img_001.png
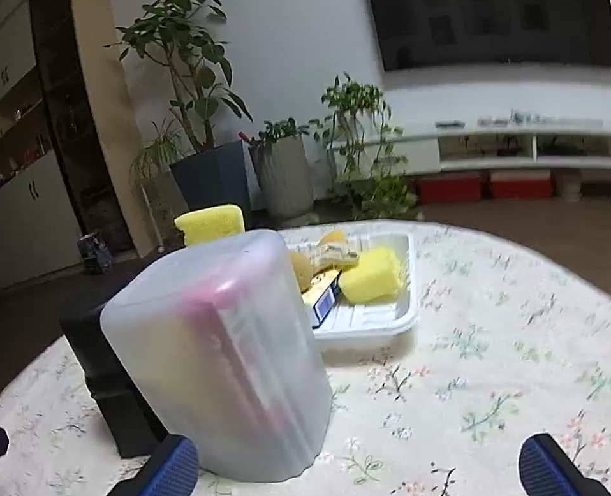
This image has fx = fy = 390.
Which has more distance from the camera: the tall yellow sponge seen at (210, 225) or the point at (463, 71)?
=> It would be the point at (463, 71).
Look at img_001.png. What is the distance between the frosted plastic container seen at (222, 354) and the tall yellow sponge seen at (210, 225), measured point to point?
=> Roughly 199 millimetres.
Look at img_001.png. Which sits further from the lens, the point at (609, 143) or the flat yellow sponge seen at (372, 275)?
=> The point at (609, 143), it's more distant.
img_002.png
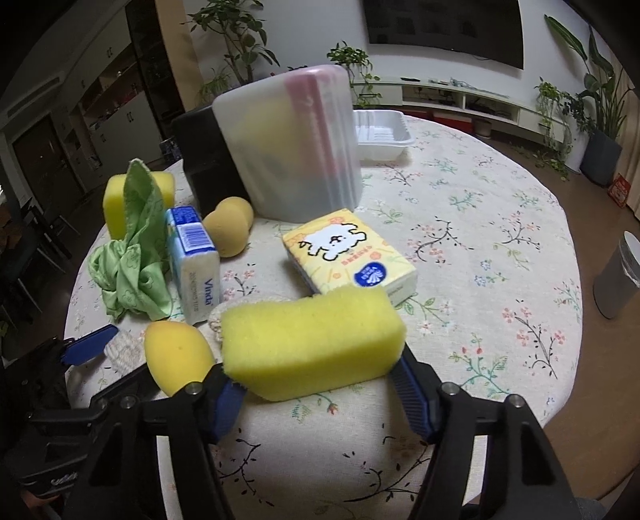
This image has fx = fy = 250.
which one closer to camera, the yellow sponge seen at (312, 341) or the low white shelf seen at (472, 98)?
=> The yellow sponge, I think.
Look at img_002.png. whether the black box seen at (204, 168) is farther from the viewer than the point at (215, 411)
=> yes
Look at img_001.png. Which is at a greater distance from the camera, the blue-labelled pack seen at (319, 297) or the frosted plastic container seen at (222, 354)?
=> The blue-labelled pack is the farther one.
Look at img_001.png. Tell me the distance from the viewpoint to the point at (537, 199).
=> Maybe 1801 millimetres.
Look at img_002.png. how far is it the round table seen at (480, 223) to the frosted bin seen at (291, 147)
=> roughly 165 millimetres
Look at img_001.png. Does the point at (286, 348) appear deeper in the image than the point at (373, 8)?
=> no
